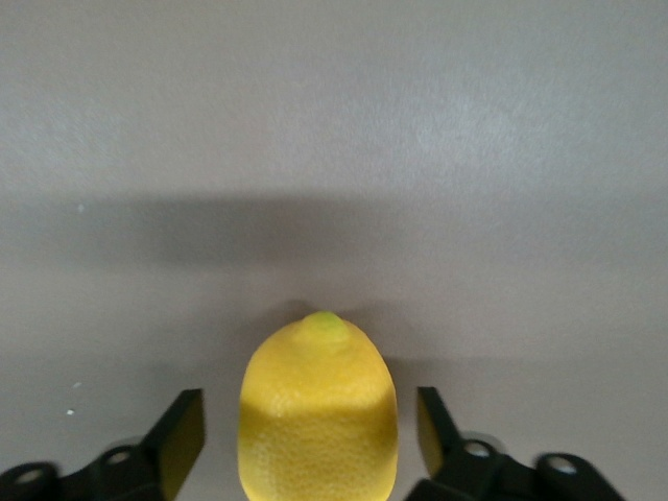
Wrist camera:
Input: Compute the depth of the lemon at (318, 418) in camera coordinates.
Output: 5.1 inches.
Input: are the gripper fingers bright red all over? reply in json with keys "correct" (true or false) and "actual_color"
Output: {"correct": false, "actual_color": "black"}
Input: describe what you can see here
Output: a lemon sits between two black gripper fingers at the bottom of the view. the surface behind it is plain grey, with soft shadows and a few tiny white specks. nothing else is on it.
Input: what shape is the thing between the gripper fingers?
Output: it's a rounded oval that narrows to a small nub at the top end.
